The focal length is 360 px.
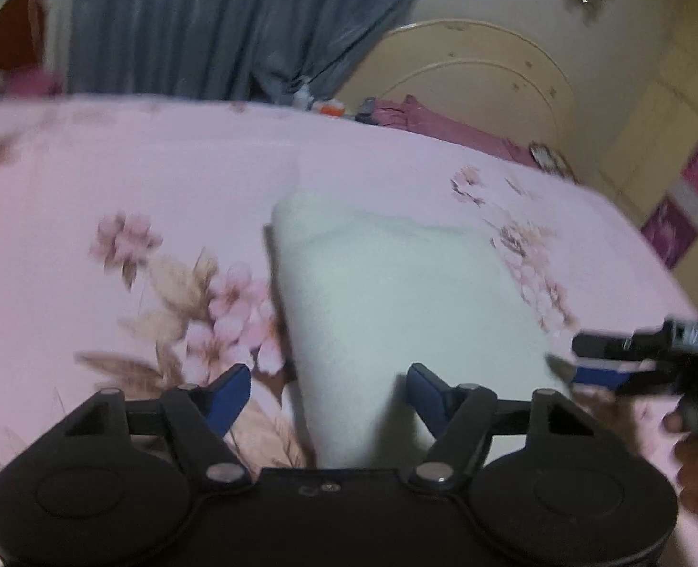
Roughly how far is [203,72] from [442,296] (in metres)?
1.396

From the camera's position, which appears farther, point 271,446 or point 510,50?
point 510,50

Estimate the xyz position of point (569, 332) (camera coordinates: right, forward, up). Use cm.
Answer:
(22.8, 31.1, -5.0)

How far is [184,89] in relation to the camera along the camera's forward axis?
1156mm

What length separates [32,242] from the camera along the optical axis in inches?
6.37

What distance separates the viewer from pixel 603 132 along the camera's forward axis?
1822mm

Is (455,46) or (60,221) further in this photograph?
(455,46)

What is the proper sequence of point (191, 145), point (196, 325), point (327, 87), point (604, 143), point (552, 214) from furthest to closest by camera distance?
point (604, 143)
point (327, 87)
point (552, 214)
point (191, 145)
point (196, 325)

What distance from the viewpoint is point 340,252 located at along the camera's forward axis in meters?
0.195

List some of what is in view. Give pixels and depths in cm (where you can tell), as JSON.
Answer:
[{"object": "cream headboard", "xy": [474, 87], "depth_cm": 148.1}, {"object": "cupboard", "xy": [664, 130]}, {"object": "white folded cloth", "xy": [402, 293], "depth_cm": 19.6}, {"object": "pink floral bedsheet", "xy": [101, 192], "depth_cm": 21.3}]

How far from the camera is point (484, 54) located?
1.350 meters

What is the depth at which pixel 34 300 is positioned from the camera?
14.2 centimetres

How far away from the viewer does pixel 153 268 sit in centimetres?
19.2

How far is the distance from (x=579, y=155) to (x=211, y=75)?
2.274 m

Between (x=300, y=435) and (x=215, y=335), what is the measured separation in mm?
71

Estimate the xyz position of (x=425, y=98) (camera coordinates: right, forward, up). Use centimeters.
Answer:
(37.0, 149.0, 87.6)

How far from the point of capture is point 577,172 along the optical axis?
2.040 meters

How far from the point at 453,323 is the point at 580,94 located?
227.1cm
